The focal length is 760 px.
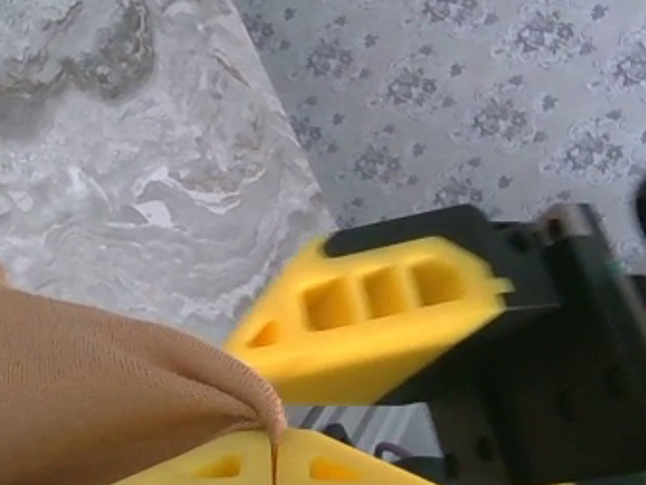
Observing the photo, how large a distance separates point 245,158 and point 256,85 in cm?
8.4

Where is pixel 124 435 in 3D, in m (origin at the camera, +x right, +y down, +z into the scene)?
(-0.028, 0.027, 0.104)

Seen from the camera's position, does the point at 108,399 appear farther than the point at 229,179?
No

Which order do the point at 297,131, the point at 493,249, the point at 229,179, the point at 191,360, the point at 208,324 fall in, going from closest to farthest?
the point at 191,360
the point at 493,249
the point at 208,324
the point at 229,179
the point at 297,131

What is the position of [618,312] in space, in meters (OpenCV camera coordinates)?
(0.062, 0.015, 0.167)

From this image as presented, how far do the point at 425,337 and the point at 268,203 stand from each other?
0.48m

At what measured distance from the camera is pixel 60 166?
0.45 metres

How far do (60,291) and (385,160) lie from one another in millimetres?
411

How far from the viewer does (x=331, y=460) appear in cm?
8.3

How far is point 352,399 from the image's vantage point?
0.19m

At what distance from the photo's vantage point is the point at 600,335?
16.4 centimetres

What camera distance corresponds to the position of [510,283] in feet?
0.54

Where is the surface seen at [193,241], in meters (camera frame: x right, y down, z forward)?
(-0.094, -0.001, 0.539)

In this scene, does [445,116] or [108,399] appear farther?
[445,116]

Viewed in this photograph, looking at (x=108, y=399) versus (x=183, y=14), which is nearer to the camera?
(x=108, y=399)

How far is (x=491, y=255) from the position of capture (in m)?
0.17

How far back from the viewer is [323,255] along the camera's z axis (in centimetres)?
16.1

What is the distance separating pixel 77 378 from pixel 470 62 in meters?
0.64

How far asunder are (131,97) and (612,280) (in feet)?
1.37

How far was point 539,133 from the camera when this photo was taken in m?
0.69

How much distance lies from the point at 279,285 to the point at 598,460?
3.00 inches

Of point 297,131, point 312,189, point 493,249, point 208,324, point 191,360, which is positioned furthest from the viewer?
point 297,131

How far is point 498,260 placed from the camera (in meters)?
0.17
